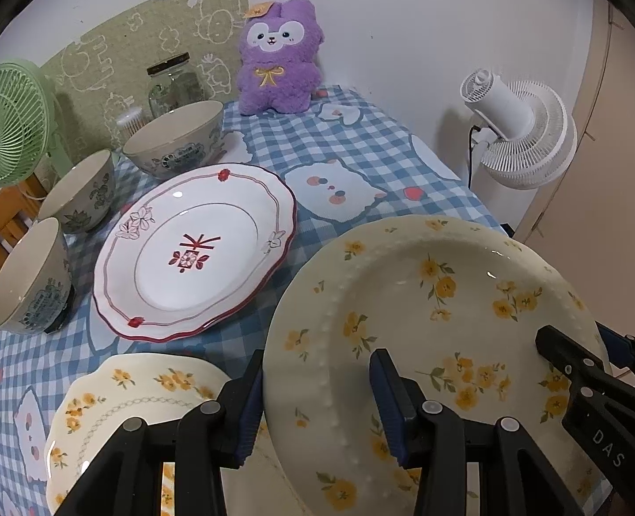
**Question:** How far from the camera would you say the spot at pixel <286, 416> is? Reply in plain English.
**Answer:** It's roughly 8.7 cm from the lens.

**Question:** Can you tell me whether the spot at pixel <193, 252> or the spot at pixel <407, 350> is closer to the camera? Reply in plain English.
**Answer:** The spot at pixel <407, 350> is closer to the camera.

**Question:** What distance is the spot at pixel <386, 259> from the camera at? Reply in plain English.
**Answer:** 14.6 cm, roughly.

